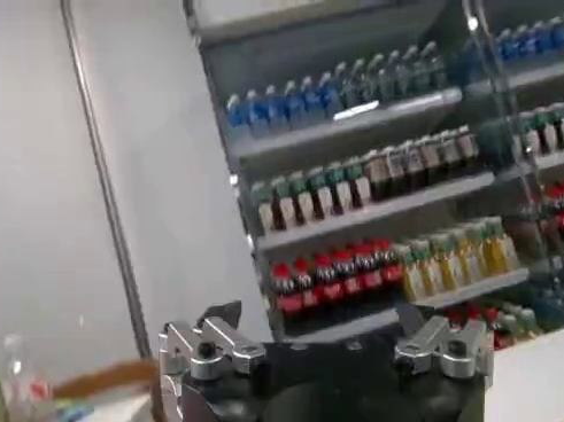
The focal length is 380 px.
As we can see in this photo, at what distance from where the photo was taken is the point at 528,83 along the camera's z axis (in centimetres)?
144.6

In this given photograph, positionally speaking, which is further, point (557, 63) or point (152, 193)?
point (152, 193)

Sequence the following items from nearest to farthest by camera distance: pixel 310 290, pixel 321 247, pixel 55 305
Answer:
1. pixel 310 290
2. pixel 321 247
3. pixel 55 305

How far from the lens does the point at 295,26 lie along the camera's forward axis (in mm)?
1297

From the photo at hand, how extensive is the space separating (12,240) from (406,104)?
6.262 feet

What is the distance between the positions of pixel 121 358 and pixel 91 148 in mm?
1040

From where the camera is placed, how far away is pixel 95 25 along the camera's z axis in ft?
6.641

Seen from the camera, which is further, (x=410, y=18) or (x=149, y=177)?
(x=149, y=177)

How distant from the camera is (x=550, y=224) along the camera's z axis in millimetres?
1214

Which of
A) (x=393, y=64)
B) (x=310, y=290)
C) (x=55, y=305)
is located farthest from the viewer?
(x=55, y=305)

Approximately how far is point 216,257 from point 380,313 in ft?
2.923

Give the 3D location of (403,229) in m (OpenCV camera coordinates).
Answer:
(0.547, 0.085, 1.678)

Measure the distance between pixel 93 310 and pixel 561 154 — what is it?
2.109 m

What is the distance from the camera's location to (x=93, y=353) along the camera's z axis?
5.920 feet

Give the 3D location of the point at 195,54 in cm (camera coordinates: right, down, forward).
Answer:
(-44.6, -81.4, 199.3)

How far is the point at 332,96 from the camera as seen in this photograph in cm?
141.0

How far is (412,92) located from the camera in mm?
1444

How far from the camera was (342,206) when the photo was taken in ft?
4.420

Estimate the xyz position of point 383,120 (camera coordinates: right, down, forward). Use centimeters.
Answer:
(37.9, -33.7, 140.6)

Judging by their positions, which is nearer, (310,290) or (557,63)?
(310,290)

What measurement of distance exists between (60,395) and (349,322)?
117.3 centimetres

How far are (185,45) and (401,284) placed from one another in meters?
1.610

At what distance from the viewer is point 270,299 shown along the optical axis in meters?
1.172
